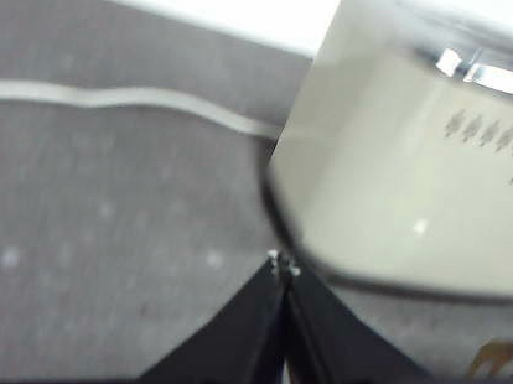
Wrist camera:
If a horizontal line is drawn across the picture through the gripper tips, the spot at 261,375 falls below it.
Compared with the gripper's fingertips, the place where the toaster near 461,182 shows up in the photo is higher.
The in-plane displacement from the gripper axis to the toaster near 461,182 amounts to 0.11 m to the right and 0.07 m down.
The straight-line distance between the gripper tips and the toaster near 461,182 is 0.25 m.
